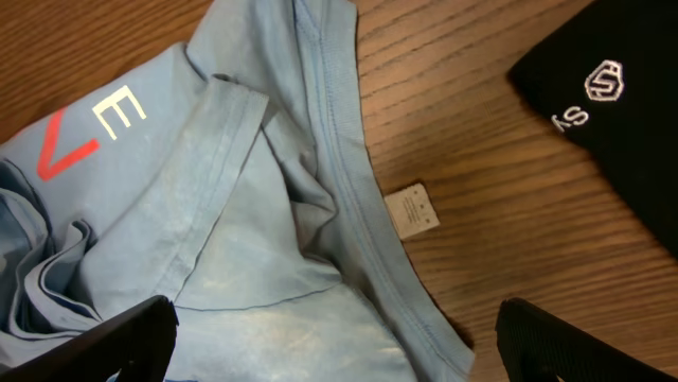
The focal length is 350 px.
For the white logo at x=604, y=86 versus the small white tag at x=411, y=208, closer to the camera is the white logo.
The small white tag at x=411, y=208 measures 0.023 metres across.
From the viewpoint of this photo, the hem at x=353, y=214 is 0.204 metres away.
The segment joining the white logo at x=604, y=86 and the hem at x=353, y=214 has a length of 0.136 metres.
